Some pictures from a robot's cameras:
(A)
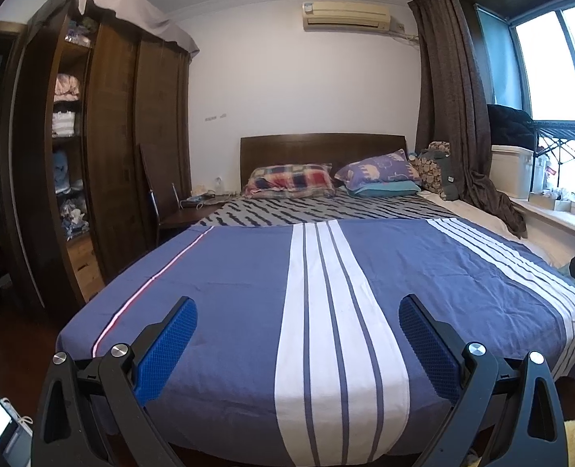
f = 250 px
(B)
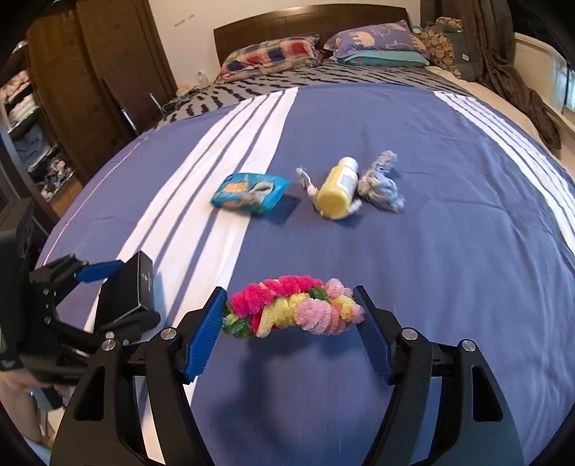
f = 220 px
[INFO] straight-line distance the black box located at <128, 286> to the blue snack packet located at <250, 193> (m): 0.15
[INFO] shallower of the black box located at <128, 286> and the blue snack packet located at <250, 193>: black box
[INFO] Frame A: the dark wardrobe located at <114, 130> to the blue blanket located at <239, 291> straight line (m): 1.45
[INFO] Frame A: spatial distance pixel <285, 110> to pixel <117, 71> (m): 1.46
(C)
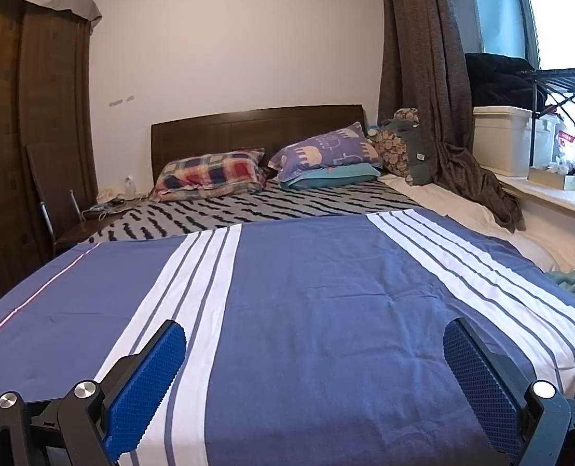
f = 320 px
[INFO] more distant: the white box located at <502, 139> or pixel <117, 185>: pixel <117, 185>
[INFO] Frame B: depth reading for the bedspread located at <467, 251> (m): 0.15
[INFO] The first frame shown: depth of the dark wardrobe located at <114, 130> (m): 1.23
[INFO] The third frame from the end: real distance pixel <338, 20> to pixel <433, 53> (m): 0.87
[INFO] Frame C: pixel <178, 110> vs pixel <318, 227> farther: pixel <178, 110>
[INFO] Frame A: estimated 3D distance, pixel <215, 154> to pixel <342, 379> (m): 2.25
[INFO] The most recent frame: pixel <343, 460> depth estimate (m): 0.29
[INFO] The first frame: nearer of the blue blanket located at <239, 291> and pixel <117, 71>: blue blanket located at <239, 291>
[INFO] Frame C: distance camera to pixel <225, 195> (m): 1.76
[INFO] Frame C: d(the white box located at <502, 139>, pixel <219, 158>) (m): 1.51
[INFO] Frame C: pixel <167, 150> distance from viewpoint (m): 2.05
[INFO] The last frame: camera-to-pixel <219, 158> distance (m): 1.83
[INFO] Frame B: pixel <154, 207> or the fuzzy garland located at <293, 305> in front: fuzzy garland located at <293, 305>
